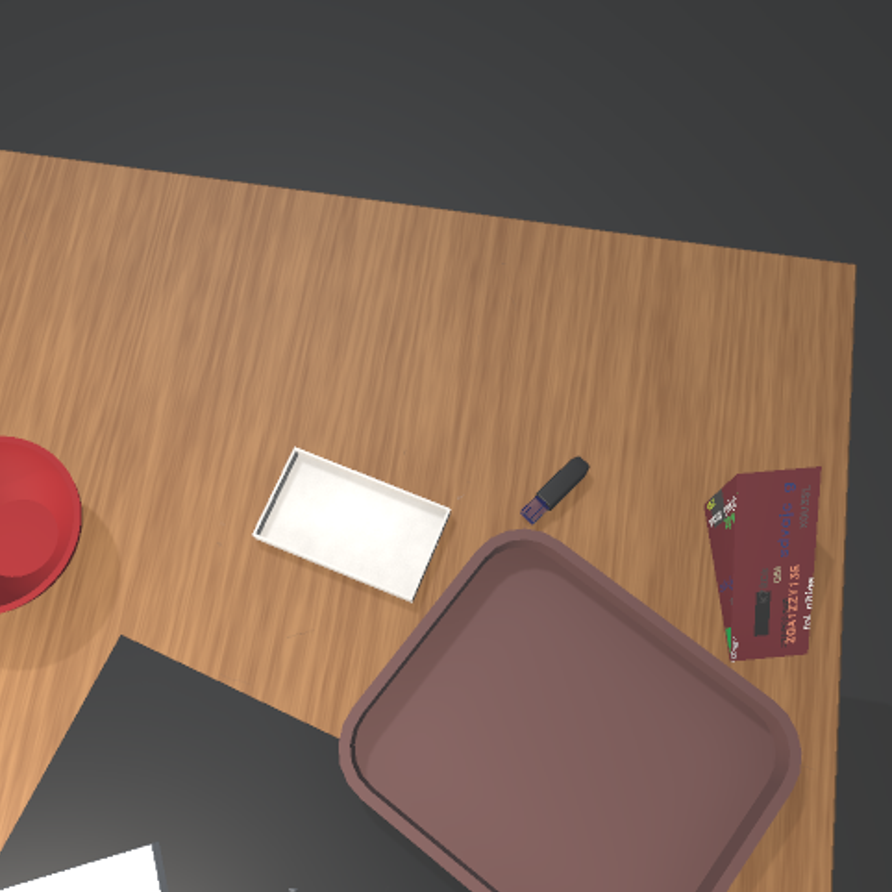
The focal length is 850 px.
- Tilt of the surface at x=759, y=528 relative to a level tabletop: 34 deg
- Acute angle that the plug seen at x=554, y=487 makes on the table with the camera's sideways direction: 44 deg
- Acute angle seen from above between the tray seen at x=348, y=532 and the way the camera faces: 65 deg
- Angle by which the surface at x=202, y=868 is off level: 0 deg
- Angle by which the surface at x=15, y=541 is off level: 0 deg
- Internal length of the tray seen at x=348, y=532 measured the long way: 10.9 centimetres
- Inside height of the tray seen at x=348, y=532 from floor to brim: 1.0 centimetres
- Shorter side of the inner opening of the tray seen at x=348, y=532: 6.2 centimetres
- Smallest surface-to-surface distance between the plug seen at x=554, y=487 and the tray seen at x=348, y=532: 4.6 centimetres
